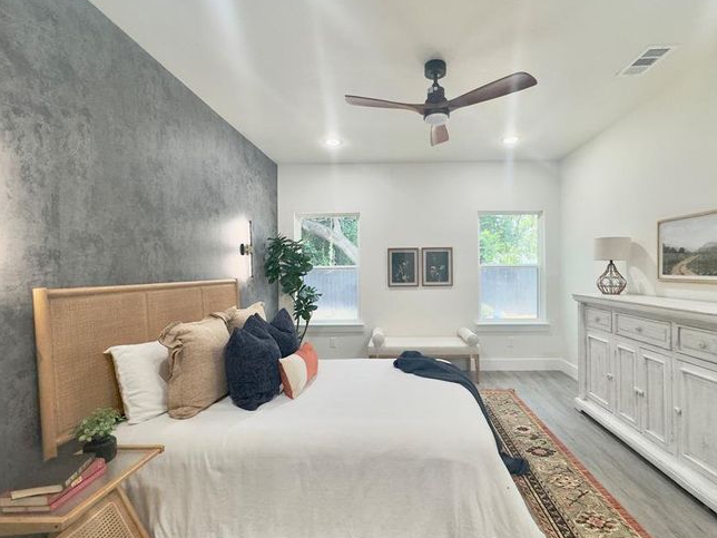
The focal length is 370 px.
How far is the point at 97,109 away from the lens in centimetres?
212

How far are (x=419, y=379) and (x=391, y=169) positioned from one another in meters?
3.30

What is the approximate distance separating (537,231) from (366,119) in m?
2.90

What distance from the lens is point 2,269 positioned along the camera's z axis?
5.32ft

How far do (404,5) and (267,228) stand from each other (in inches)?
129

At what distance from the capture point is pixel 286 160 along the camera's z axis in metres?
4.95

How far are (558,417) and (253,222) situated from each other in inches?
146

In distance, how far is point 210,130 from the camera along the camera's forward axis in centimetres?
330

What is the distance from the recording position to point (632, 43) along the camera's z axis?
7.16ft

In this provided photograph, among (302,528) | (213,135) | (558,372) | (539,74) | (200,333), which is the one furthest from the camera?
(558,372)

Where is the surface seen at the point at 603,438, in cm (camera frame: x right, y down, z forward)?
(199, 137, 279)

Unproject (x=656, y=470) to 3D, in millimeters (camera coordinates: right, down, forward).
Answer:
(2034, 1372, 2323)

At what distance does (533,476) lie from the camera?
2.34 metres

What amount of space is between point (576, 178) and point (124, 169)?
4548mm

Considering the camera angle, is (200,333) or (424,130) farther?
(424,130)

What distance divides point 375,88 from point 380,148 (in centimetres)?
154

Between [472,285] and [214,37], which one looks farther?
[472,285]

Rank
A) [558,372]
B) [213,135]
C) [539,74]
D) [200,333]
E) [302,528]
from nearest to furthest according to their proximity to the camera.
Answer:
[302,528]
[200,333]
[539,74]
[213,135]
[558,372]

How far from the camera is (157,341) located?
230 centimetres

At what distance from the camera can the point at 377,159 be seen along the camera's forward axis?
4824 mm

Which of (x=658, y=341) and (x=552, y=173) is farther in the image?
(x=552, y=173)

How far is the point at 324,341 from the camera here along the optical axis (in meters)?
5.06

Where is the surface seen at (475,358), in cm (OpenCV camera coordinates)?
(142, 106, 425)
